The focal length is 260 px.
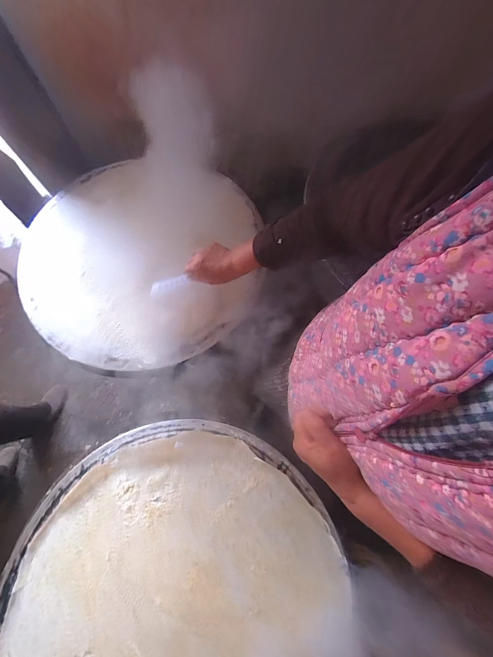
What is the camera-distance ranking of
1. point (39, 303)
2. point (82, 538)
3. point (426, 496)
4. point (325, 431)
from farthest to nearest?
point (39, 303)
point (82, 538)
point (325, 431)
point (426, 496)

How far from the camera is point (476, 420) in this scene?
0.519 feet

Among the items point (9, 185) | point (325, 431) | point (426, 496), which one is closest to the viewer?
point (426, 496)

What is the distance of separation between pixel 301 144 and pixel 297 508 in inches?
29.39

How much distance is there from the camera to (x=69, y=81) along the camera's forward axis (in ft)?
2.41

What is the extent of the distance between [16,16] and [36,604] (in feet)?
4.19

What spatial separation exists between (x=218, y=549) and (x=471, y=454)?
19.14 inches

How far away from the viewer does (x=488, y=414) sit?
5.98 inches

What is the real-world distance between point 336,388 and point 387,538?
0.604 ft

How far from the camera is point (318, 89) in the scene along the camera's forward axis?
1.284 feet

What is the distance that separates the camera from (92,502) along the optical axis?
1.657ft

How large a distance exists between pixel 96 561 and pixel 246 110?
33.71 inches

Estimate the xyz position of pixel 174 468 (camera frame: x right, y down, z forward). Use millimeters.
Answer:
(-146, 285, 528)

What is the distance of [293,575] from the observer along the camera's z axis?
0.47m

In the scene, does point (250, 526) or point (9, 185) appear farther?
point (9, 185)

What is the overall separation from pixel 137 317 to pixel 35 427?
1.02 meters

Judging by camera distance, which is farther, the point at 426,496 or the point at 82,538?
the point at 82,538

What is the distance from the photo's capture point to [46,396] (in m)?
1.24

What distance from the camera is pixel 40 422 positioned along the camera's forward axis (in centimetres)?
116.6

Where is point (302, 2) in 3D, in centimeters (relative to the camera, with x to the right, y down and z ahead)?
(5.1, -29.7, 23.6)

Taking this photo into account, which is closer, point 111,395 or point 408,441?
point 408,441

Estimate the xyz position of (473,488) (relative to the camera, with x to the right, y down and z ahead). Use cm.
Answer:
(14.4, 10.2, 16.5)

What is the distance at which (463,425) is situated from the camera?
0.17 meters
